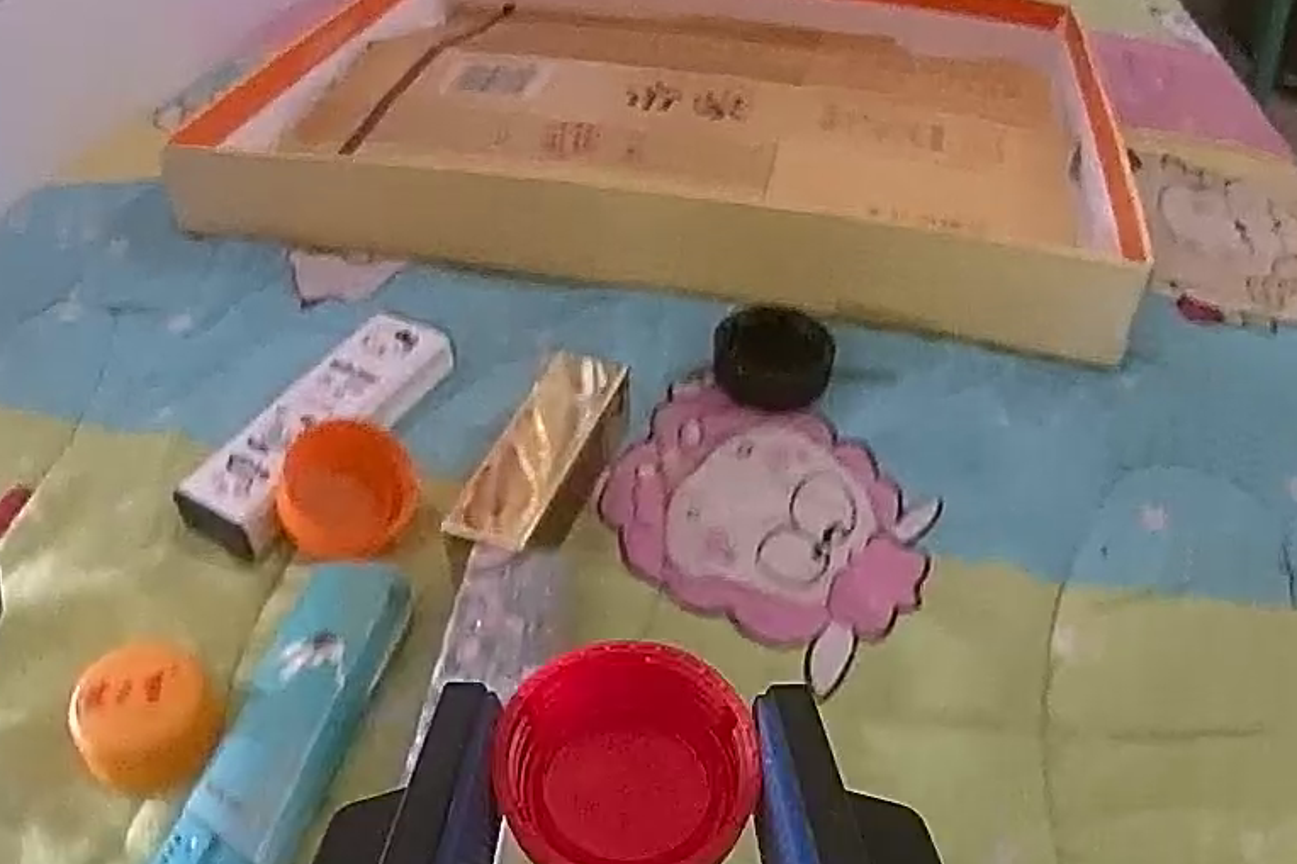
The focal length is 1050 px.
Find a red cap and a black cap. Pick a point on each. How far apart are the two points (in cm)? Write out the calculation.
Red cap: pixel (620, 754), depth ~ 12.0 cm
Black cap: pixel (771, 357), depth ~ 25.6 cm
Gap in the image plane ~ 6.8 cm
Depth gap = 25.6 - 12.0 = 13.6 cm
Total distance = sqrt(gap in the image plane**2 + depth gap**2) = sqrt(6.8**2 + 13.6**2) = 15.2 cm
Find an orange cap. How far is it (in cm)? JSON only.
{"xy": [140, 708], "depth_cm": 17.9}
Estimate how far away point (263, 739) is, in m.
0.17
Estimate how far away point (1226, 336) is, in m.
0.28
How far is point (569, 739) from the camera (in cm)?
12.1
